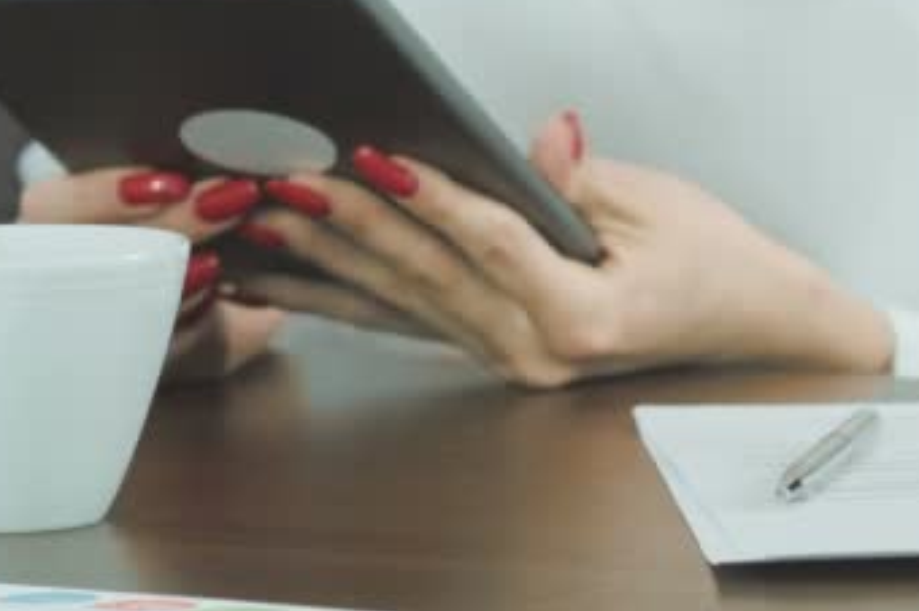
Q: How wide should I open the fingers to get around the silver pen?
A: 1.0 cm.
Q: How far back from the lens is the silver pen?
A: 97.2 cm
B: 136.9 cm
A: A
